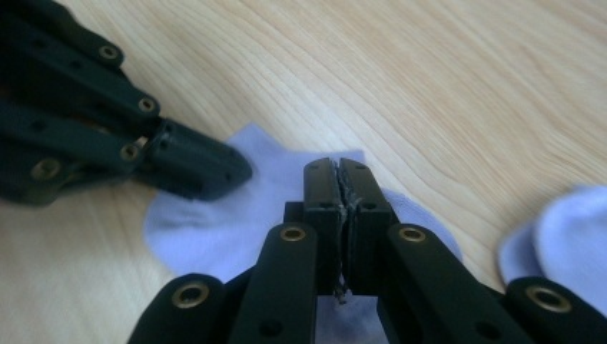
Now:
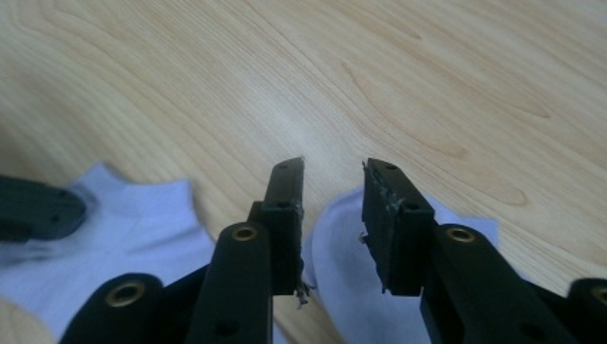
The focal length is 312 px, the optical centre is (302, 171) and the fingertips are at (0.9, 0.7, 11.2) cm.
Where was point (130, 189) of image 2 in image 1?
[290, 157]
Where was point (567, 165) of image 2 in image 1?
out of view
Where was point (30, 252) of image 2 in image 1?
[184, 213]
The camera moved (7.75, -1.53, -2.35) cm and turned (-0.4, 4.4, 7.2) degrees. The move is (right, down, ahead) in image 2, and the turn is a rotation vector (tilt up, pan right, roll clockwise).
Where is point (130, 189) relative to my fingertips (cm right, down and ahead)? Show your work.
Same point in image 1: (290, 157)
Lens distortion: small
Without the rotation = (290, 157) rotated by (0.4, -4.4, -7.2) degrees = (264, 158)
Parallax in x = 264 - 130 = 134 px
Pixels from centre = 264 - 302 = -38 px
Depth = (focal length * move right - pixels from centre * move ahead) / parallax = (312 * 7.75 - (-38) * (-2.35)) / 134 = (2418 - 89.3) / 134 = 2328.7 / 134 = 17.4 cm
Right of the camera = (x - centre x) * depth / focal length = (130 - 302) * 17.4 / 312 = -9.6 cm
Down from the camera = (y - centre y) * depth / focal length = (189 - 171) * 17.4 / 312 = 1.0 cm
Offset = (right, down, depth) - fingertips = (-9.6, 1.0, 17.4) - (0.9, 0.7, 11.2) = (-10.5, 0.3, 6.2) cm
Would closing now pinch that exact spot? no
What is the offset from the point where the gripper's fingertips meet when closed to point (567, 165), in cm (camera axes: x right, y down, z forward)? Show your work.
Same point in image 1: out of view, so can't triangulate
Depth by eye ~ 18.6 cm
Right of the camera = (x - centre x) * depth / focal length = (567 - 302) * 18.6 / 312 = 15.8 cm
Down from the camera = (y - centre y) * depth / focal length = (165 - 171) * 18.6 / 312 = -0.4 cm
Offset = (right, down, depth) - fingertips = (15.8, -0.4, 18.6) - (0.9, 0.7, 11.2) = (14.9, -1.1, 7.4) cm
Would closing now pinch that exact spot? no
